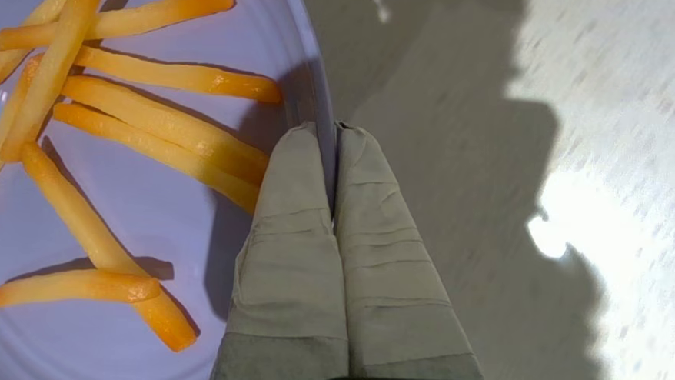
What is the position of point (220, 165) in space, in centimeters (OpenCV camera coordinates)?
(-3.3, -0.7, 13.7)

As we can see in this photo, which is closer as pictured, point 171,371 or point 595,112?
point 171,371

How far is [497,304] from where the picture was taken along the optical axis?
26.0 cm

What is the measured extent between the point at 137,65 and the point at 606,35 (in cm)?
20.5

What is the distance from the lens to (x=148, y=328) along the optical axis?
15.8 cm

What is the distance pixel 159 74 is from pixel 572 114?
0.19m

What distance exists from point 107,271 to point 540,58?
211 millimetres

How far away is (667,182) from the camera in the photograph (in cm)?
23.4

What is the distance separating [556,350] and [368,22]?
18.7 centimetres

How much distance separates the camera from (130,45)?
6.03 inches

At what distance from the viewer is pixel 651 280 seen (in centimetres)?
24.0

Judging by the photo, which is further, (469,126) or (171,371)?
(469,126)

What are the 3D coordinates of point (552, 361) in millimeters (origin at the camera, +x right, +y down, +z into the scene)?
(102, 83, 255)

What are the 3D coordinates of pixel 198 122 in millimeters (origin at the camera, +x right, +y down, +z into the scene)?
(-41, -20, 142)

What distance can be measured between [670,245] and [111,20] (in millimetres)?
248

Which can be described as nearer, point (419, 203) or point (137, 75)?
point (137, 75)

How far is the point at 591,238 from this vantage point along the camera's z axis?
24.5 centimetres

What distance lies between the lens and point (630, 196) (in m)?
0.24

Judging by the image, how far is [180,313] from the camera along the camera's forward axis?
150 millimetres

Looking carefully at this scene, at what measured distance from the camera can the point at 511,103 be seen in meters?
0.25

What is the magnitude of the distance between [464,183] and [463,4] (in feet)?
0.29
